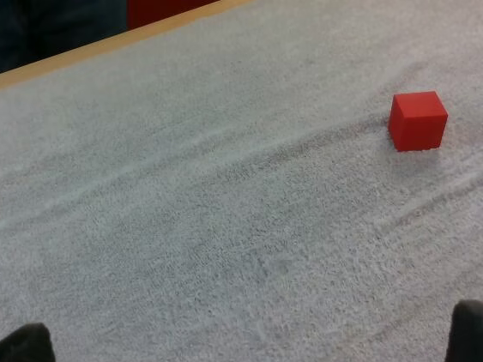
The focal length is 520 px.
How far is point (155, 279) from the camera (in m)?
0.40
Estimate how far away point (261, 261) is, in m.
0.40
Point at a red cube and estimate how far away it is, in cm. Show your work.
Location: (419, 115)
Edge pixels: (389, 122), (446, 119)
Span in the image = sqrt((446 - 389)**2 + (122 - 119)**2) = 57 px
True span ~ 5.0 cm
Depth = focal length * true span / span in the image = 520 * 5.0 / 57 = 45.6 cm
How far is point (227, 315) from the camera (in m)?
0.37
